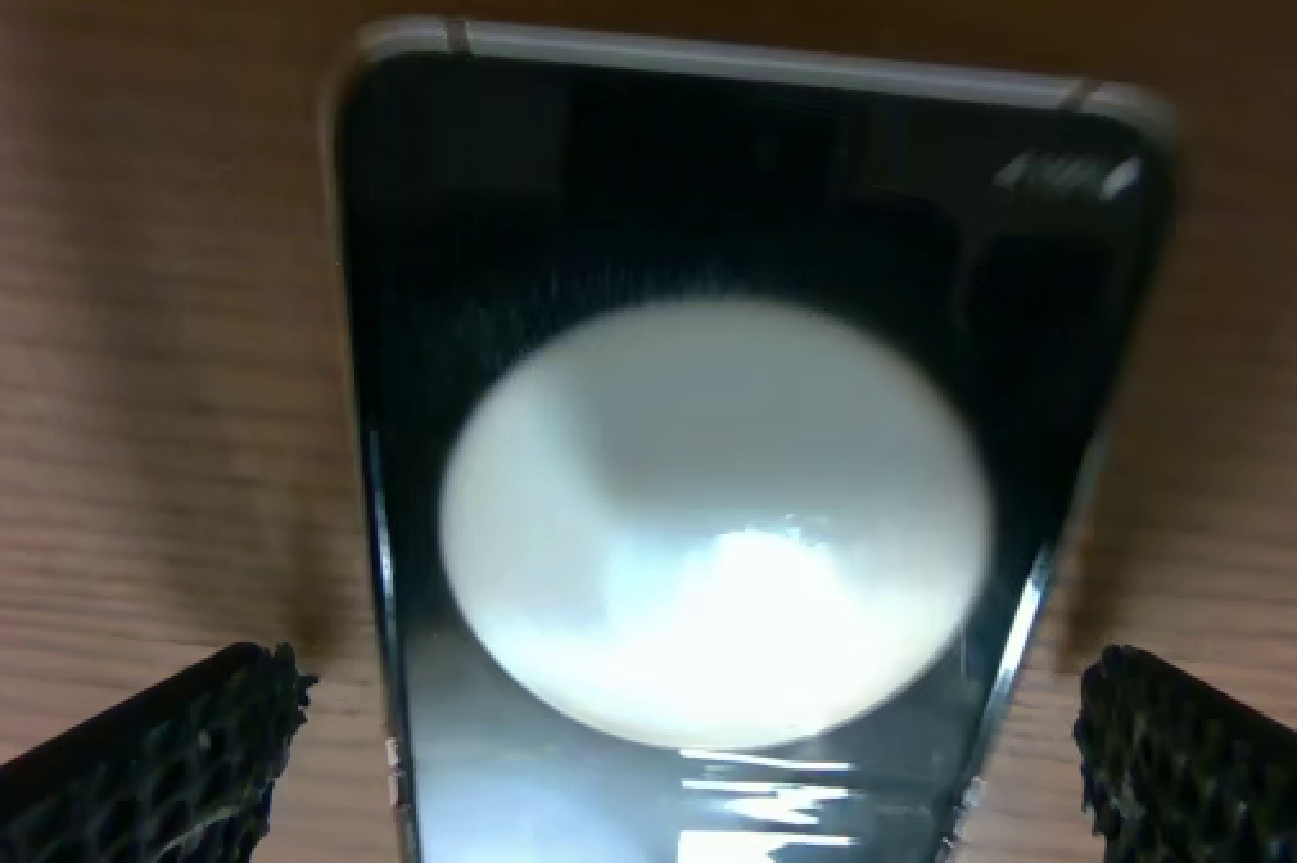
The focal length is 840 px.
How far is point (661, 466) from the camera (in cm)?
8.0
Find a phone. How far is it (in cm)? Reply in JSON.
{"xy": [589, 178], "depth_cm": 7.1}
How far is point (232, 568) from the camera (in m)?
0.10
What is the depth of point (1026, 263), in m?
0.07
